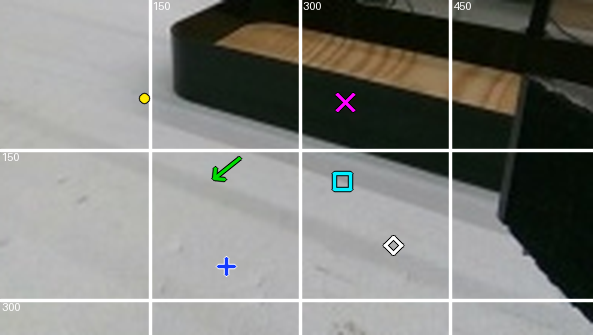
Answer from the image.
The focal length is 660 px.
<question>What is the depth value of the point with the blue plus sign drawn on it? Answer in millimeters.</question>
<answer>about 207 mm</answer>
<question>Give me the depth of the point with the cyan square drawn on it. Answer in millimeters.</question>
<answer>about 256 mm</answer>
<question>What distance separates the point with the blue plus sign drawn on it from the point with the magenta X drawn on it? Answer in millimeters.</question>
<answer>about 92 mm</answer>
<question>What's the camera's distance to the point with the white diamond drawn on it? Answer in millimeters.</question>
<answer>about 226 mm</answer>
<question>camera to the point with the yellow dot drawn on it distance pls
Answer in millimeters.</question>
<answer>about 299 mm</answer>
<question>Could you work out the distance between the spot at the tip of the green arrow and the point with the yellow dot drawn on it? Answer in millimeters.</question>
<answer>about 73 mm</answer>
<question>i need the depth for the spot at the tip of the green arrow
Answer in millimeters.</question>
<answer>about 248 mm</answer>
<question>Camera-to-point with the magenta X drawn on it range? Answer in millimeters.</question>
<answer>about 267 mm</answer>
